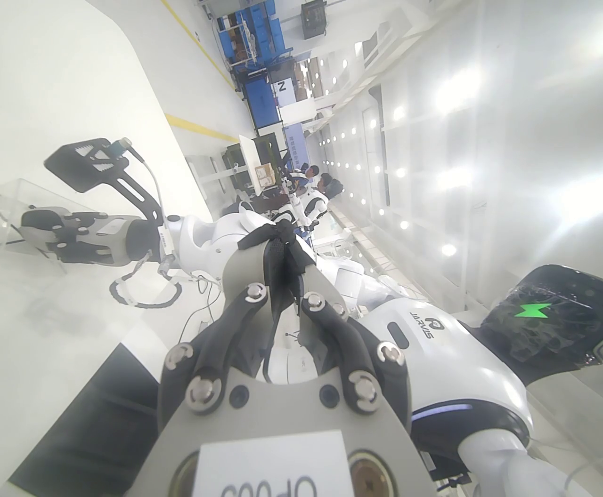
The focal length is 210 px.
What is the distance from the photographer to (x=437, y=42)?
3.546 m

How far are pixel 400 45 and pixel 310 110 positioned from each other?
2422 mm

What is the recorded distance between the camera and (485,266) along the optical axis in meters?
3.524

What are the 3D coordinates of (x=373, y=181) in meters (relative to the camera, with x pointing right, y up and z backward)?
(2.419, 1.901, -6.095)

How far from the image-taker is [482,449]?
33.4cm

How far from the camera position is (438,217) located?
4.243 meters

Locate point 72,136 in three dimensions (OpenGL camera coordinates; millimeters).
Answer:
(-370, 188, -358)

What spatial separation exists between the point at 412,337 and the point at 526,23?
431.7cm

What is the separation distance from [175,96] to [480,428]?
3.086 m

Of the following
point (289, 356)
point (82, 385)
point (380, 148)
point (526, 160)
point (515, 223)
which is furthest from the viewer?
point (380, 148)

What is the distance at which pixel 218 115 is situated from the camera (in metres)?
3.525

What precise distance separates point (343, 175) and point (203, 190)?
5.369 metres

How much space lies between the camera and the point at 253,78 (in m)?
5.208

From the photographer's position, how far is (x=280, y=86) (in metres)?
5.472

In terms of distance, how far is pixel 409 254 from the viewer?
17.342ft

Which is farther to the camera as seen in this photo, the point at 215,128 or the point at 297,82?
the point at 297,82

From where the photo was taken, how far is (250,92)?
5.365m

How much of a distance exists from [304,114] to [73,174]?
684.1 centimetres

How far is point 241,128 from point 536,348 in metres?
5.629

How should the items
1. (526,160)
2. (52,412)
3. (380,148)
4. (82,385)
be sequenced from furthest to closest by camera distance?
(380,148) > (526,160) > (82,385) > (52,412)

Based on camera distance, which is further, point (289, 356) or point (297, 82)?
point (297, 82)

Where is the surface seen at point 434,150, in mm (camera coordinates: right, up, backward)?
(2756, 1840, -4007)

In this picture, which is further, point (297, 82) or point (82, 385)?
point (297, 82)
